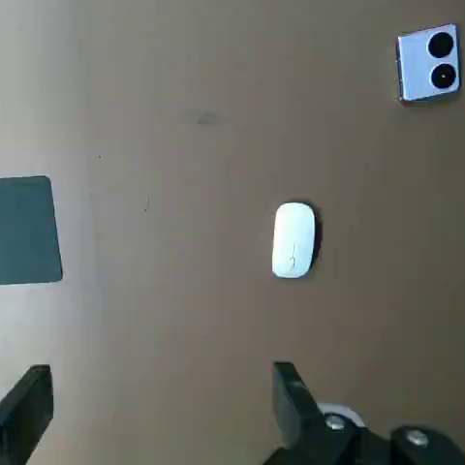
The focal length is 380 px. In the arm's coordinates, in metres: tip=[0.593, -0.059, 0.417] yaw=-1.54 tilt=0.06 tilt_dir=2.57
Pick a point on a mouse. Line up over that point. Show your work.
Mouse: at (295, 218)
Going straight down, the gripper lands at: (190, 226)
Gap right in the picture ≈ 0.151 m
Gap up in the picture ≈ 0.013 m
Picture right, in the arm's axes = (cos(yaw), sin(yaw)) = (cos(-1.54), sin(-1.54)) = (0.031, -1.000)
Picture up, in the arm's axes = (-sin(yaw), cos(yaw)) = (1.000, 0.031)
Move = gap right × picture right + gap up × picture up = 0.151 × (0.031, -1.000) + 0.013 × (1.000, 0.031) = (0.018, -0.151) m
New position = tip + move = (0.593, -0.059) + (0.018, -0.151) = (0.611, -0.210) m
Length of the move = √(0.018² + (-0.151)²) = 0.152 m
Lined up already (within 0.02 m)? 0.152 ≥ 0.02, so no
